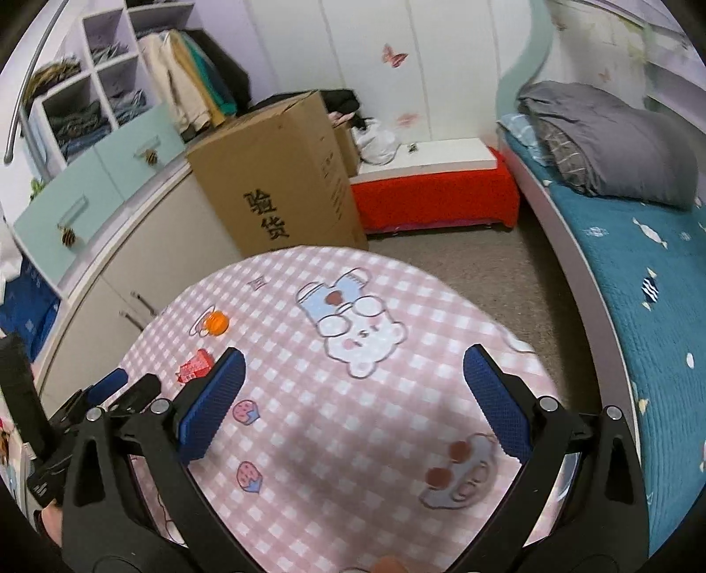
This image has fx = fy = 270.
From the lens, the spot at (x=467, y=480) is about 137 mm away.
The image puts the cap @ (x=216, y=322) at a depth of 307 mm.
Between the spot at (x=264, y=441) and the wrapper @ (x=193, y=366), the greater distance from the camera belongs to the wrapper @ (x=193, y=366).
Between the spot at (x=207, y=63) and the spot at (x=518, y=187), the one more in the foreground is the spot at (x=207, y=63).
